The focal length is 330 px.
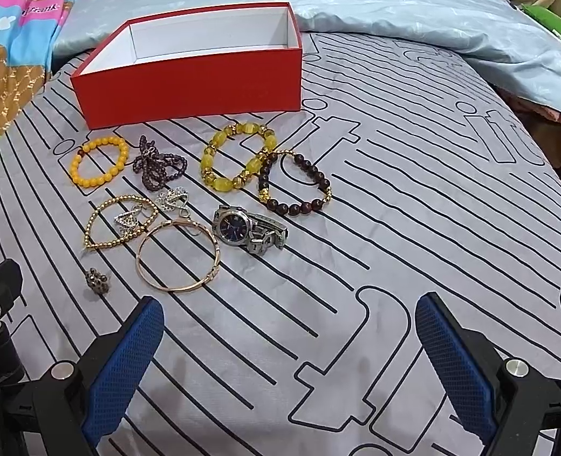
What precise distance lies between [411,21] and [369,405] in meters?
0.539

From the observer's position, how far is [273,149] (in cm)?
27.9

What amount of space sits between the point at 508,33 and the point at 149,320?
789 millimetres

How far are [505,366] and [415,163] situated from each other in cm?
22.8

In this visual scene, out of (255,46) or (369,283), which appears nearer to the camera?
(369,283)

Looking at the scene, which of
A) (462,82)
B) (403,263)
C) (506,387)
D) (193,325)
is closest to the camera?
(506,387)

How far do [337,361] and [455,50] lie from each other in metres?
0.533

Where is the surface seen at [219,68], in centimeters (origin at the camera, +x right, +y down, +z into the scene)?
(-5.5, -14.1, 26.9)

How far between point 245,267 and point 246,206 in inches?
2.01

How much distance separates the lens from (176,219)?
9.24 inches

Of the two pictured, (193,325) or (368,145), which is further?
(368,145)

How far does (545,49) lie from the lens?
45.2cm

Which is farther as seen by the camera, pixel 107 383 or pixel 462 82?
pixel 462 82

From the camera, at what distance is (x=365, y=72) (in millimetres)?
366

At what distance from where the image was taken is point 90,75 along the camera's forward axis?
0.257 m

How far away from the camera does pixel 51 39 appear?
16.84 inches

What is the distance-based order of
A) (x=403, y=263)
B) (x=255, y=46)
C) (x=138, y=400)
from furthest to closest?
1. (x=255, y=46)
2. (x=403, y=263)
3. (x=138, y=400)

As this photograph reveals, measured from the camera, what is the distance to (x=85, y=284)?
0.203m

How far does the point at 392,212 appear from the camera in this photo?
0.237 meters

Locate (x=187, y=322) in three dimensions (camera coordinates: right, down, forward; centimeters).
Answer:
(-5.5, 5.7, 19.0)

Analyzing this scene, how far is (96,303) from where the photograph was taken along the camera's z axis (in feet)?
0.640

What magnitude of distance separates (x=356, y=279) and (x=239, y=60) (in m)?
0.206

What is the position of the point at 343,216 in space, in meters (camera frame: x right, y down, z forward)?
(0.045, -0.008, 0.236)
